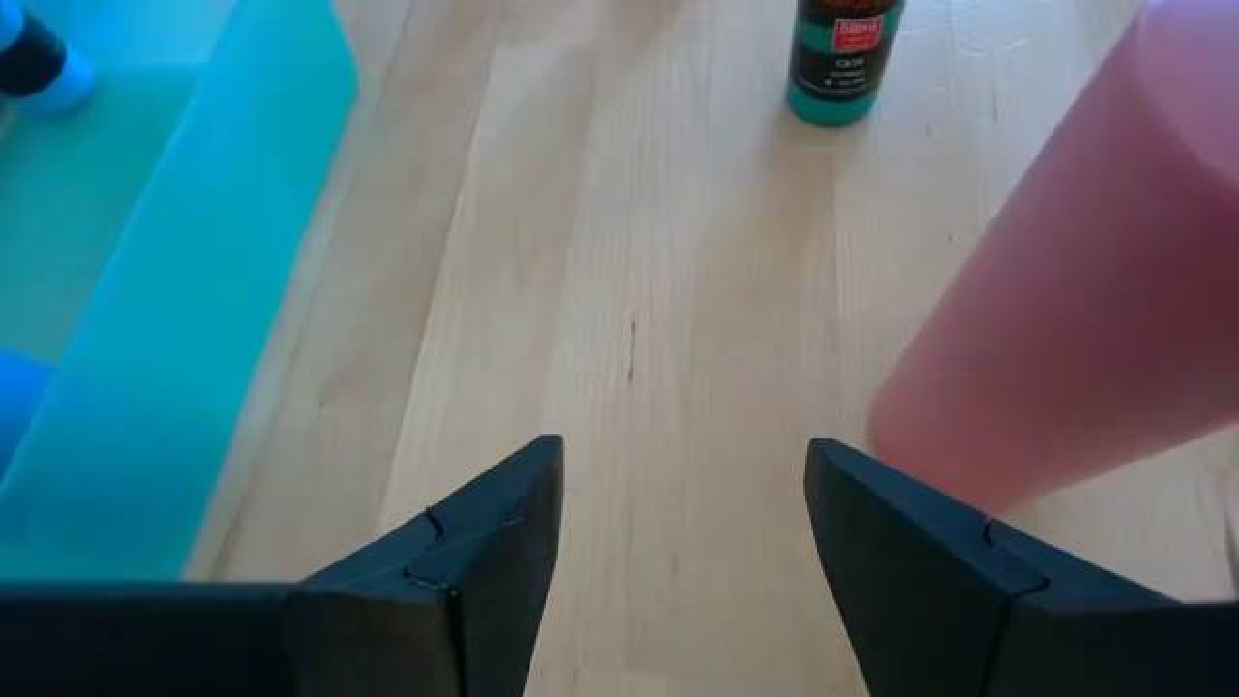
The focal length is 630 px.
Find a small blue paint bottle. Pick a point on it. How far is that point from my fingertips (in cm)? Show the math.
Where the fingertips would meet: pixel (683, 464), depth ≈ 11.0 cm
Small blue paint bottle: pixel (845, 28), depth ≈ 19.7 cm
Forward = object depth - fingertip depth = 19.7 - 11.0 = 8.7 cm
Right of the fingertips ≈ 5.9 cm
Down from the fingertips ≈ -12.3 cm
Distance = sqrt(forward^2 + right^2 + down^2) = sqrt(8.7^2 + 5.9^2 + (-12.3)^2) = 16.2 cm
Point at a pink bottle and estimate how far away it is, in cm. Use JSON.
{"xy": [1065, 374], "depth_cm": 10.1}
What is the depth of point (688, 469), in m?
0.189
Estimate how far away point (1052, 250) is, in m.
0.092
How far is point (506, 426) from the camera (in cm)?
20.1
